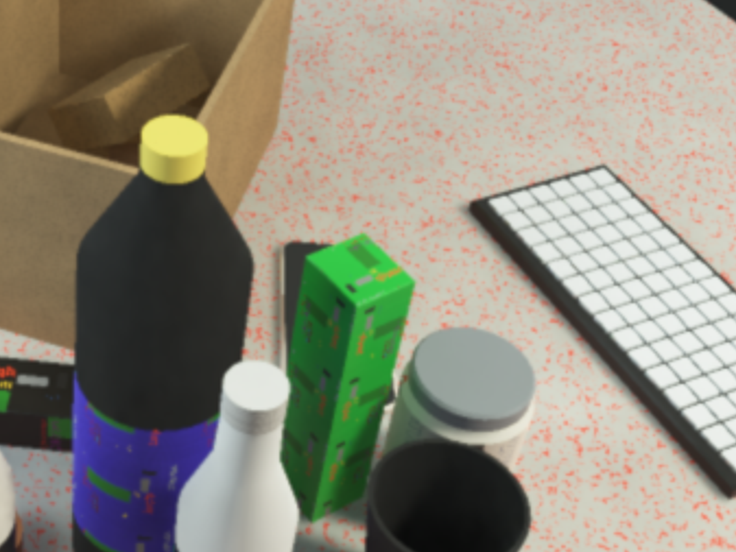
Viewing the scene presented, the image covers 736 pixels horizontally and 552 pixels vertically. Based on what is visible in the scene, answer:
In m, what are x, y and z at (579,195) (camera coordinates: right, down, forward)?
(0.163, -0.063, 1.115)

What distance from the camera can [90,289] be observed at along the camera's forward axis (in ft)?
2.14

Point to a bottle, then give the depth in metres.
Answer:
(151, 358), 0.660 metres

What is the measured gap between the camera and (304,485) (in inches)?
33.56

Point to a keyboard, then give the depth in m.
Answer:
(675, 330), 1.018 m

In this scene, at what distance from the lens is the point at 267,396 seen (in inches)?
24.61

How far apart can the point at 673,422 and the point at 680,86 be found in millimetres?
422

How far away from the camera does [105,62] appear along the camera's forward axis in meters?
1.14

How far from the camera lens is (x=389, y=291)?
747mm

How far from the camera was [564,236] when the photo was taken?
1.08 m

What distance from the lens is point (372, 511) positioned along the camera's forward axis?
0.74 m

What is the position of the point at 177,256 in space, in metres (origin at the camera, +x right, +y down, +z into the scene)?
(-0.088, -0.009, 0.637)

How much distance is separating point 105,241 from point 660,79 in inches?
29.81

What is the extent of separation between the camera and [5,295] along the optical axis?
0.91 metres
